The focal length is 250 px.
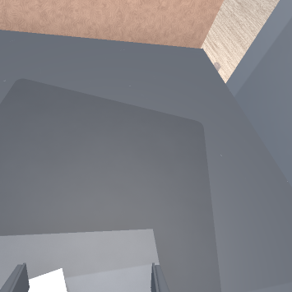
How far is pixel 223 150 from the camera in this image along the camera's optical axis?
42.6 centimetres

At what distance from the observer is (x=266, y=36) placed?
63.0cm

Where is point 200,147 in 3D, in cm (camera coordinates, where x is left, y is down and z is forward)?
(-8.9, 0.3, 41.7)

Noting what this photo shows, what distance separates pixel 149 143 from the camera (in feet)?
1.284

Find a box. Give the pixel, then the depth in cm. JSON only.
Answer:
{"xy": [77, 253], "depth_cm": 23.0}

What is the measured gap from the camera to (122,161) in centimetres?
35.6

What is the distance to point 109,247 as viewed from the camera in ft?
0.793

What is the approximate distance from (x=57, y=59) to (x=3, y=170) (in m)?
0.254

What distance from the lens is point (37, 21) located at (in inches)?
19.76

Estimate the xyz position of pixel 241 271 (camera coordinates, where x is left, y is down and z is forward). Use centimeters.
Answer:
(-11.3, 14.9, 30.8)

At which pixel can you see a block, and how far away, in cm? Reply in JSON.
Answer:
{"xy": [48, 288], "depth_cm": 19.4}

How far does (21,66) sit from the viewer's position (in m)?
0.420

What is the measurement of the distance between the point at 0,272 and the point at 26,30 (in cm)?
48.9

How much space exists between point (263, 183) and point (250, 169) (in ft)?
0.088

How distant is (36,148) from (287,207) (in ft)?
1.227

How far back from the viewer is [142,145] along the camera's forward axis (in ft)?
1.264
